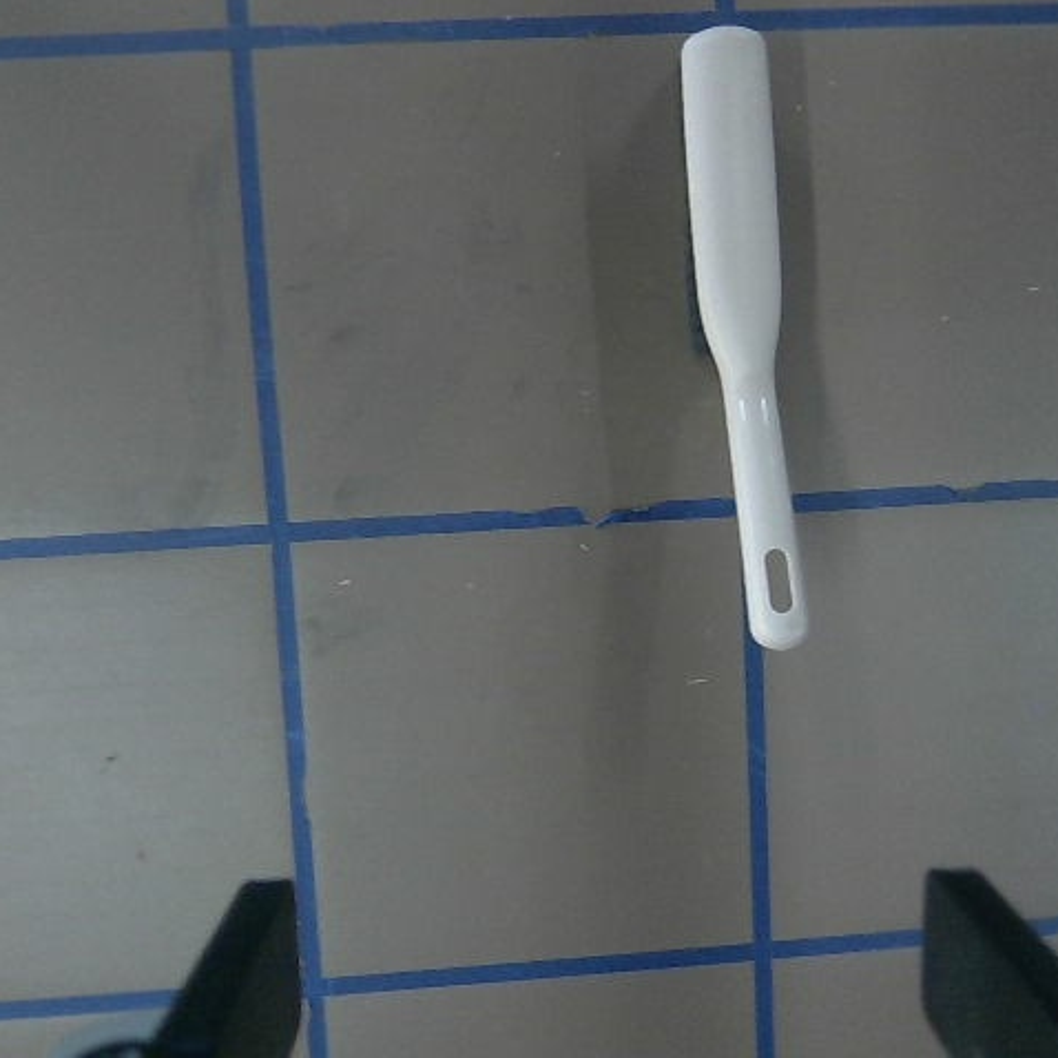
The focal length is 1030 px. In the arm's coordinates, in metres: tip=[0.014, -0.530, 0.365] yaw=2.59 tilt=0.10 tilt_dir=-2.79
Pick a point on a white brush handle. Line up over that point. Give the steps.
White brush handle: at (724, 60)
Going straight down, the gripper lands at: (514, 629)
Error right in the picture ≈ 0.094 m
Error up in the picture ≈ 0.255 m
Picture right, in the arm's axes = (cos(yaw), sin(yaw)) = (cos(2.59), sin(2.59)) = (-0.852, 0.524)
Picture up, in the arm's axes = (-sin(yaw), cos(yaw)) = (-0.524, -0.852)
Move = error right · picture right + error up · picture up = 0.094 · (-0.852, 0.524) + 0.255 · (-0.524, -0.852) = (-0.214, -0.168) m
Target = tip + move = (0.014, -0.530) + (-0.214, -0.168) = (-0.200, -0.698) m
Distance to move = √((-0.214)² + (-0.168)²) = 0.272 m
Lined up before moving (within 0.02 m)? 0.272 ≥ 0.02, so no
